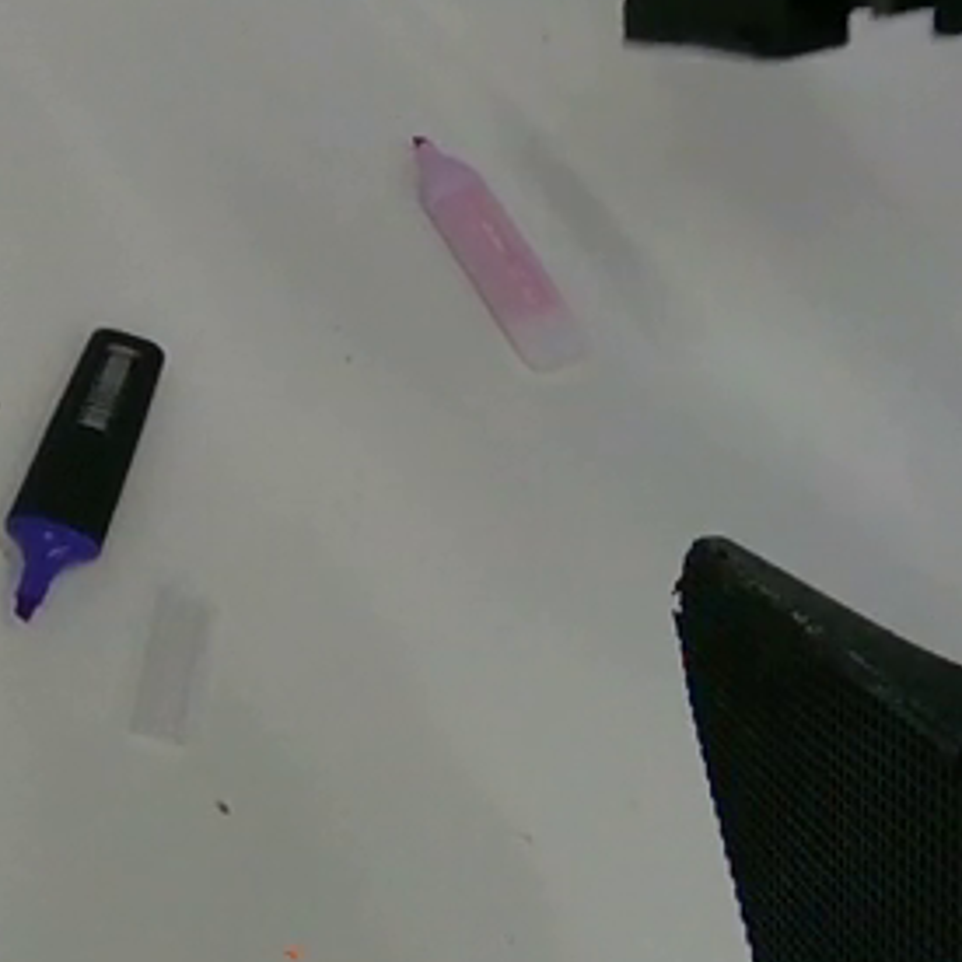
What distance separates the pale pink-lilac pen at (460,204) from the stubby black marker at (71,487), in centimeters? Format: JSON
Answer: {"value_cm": 18.9}
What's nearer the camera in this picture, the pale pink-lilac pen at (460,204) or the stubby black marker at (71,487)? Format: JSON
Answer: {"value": "stubby black marker"}
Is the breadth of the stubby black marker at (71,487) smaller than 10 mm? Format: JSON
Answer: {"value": false}
